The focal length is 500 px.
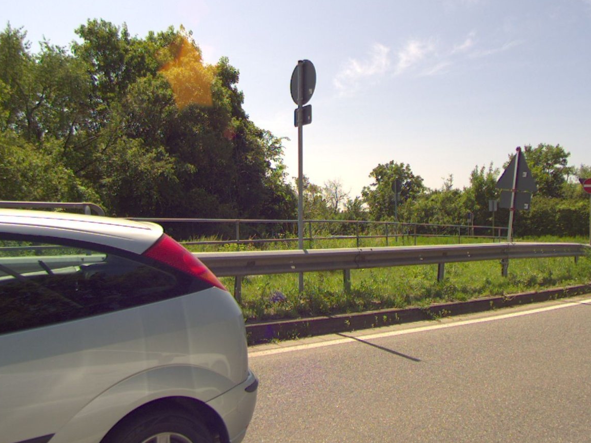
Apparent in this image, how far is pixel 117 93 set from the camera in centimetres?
2321

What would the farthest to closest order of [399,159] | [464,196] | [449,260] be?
1. [399,159]
2. [464,196]
3. [449,260]

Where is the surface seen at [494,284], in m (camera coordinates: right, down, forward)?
(3.33, 1.01, 8.87)

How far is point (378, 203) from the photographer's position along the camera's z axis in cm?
6563

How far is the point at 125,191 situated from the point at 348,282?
1632 cm

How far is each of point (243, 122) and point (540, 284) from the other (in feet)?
73.7

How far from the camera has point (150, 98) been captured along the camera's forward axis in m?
23.2

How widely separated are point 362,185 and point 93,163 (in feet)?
171

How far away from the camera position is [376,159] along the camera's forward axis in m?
68.8

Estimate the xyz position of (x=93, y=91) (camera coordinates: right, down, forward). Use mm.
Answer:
(-9634, -5956, 23202)

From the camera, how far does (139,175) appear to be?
2149cm

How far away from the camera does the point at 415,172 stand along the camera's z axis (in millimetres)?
67313

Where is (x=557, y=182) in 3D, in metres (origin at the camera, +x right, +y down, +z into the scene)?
(28.42, -4.17, 57.66)

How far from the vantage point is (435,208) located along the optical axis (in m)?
57.4

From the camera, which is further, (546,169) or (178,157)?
(546,169)

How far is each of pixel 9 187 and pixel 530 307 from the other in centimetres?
1378

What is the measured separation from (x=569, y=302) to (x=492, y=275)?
5.00ft

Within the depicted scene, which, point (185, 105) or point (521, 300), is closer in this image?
point (521, 300)

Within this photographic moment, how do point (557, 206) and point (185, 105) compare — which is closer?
point (185, 105)

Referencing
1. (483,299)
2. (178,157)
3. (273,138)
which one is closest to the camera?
(483,299)

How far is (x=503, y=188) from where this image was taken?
1030cm

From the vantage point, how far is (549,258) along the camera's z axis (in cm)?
1288

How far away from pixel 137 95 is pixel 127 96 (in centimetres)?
46
